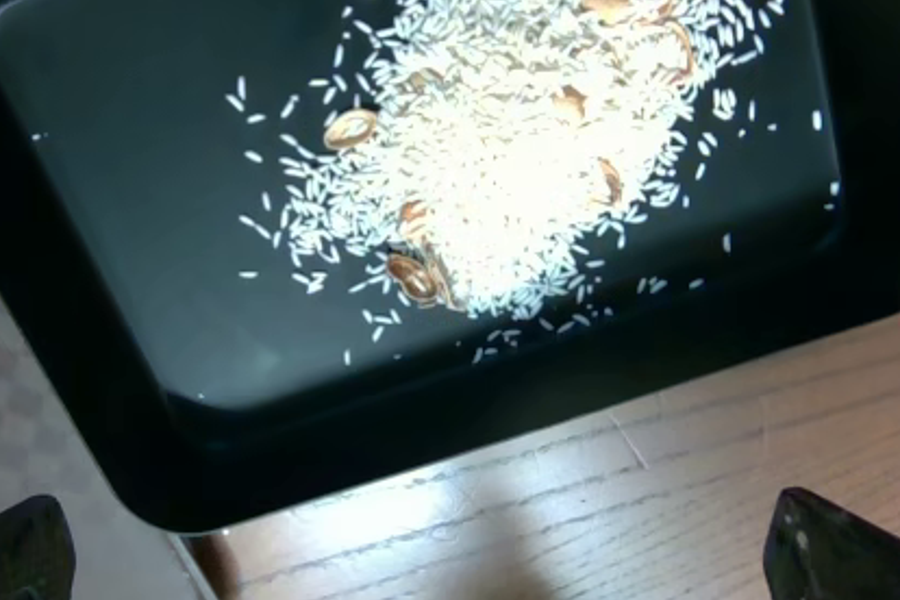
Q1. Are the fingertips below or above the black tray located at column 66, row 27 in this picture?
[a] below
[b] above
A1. a

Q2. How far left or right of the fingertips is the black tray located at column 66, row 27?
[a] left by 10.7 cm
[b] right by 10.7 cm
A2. a

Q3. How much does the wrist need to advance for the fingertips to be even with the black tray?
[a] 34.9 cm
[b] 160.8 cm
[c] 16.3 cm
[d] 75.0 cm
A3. c

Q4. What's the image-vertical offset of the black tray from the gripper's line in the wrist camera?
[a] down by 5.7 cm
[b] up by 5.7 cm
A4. b

